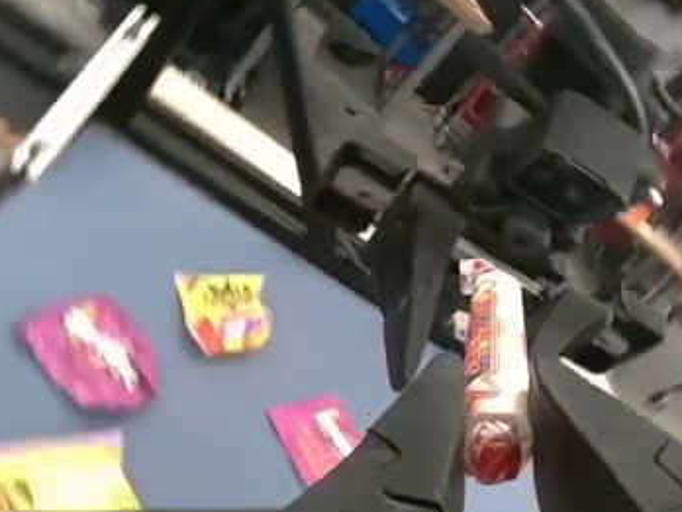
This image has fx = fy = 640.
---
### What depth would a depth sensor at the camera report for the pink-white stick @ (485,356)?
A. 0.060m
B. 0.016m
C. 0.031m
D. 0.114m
D

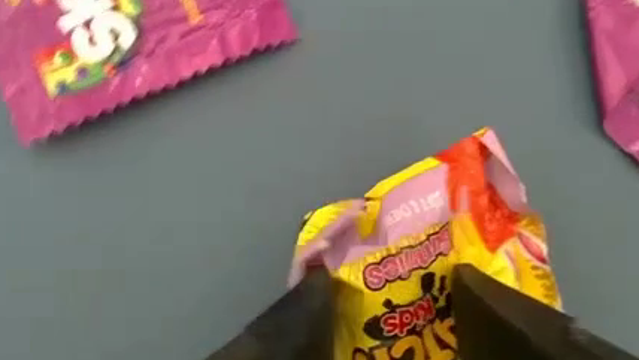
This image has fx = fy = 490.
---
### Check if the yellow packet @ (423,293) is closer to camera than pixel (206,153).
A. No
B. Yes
B

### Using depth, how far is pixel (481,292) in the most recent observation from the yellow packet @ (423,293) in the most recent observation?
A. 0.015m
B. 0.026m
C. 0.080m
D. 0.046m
A

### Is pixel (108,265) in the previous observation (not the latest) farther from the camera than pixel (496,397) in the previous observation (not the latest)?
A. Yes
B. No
A

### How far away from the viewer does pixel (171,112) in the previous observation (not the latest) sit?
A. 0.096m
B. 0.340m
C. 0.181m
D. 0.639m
D

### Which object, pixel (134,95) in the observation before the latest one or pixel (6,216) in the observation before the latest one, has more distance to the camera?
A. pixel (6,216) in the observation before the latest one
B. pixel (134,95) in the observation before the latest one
B

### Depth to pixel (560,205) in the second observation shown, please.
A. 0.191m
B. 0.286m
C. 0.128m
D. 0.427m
C

